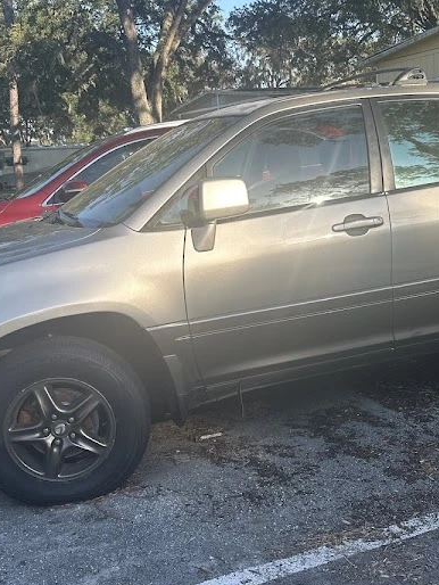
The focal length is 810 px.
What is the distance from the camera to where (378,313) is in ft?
14.1

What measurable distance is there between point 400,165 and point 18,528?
2693 mm

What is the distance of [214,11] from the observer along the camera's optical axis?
2997 cm

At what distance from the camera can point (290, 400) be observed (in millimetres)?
5102

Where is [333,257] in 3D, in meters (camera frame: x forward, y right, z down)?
(4.18, 0.59, -0.18)

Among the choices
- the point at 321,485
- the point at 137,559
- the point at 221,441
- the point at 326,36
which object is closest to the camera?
the point at 137,559

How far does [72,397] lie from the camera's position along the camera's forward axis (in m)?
3.78

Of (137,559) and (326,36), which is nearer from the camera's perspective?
(137,559)

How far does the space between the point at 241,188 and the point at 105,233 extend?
701mm

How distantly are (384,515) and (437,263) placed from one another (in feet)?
5.02

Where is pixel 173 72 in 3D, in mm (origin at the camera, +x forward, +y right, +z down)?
(33000, -1820, -8758)

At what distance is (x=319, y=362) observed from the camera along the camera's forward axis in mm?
4263

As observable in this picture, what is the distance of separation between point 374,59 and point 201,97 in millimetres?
5150

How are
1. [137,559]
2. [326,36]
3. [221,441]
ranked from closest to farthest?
[137,559] → [221,441] → [326,36]

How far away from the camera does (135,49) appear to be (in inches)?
991

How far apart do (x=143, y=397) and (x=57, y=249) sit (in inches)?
31.8

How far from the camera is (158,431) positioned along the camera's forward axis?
4.79 m

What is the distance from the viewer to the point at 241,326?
403cm

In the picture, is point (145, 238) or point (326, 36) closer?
point (145, 238)

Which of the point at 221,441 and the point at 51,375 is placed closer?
the point at 51,375

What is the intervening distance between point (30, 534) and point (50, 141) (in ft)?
196

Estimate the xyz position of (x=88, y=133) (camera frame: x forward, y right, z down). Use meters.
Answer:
(54.35, -8.59, -10.38)

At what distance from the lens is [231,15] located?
3054cm
